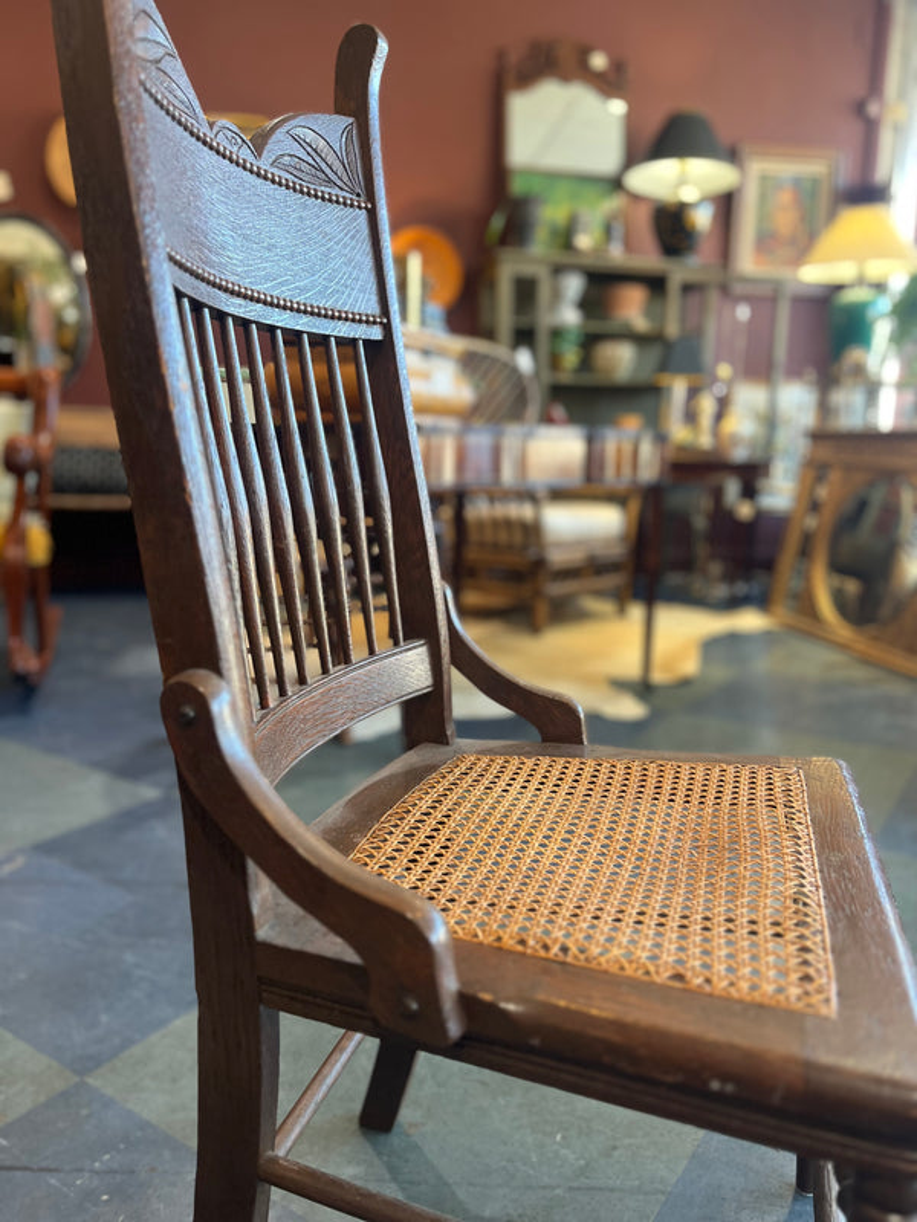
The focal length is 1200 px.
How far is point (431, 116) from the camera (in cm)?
554.1
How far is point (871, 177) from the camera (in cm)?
594.6
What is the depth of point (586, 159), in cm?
557.7
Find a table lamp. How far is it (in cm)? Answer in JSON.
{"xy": [683, 181], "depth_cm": 485.9}
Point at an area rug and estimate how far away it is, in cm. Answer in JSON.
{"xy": [592, 654], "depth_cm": 418.0}
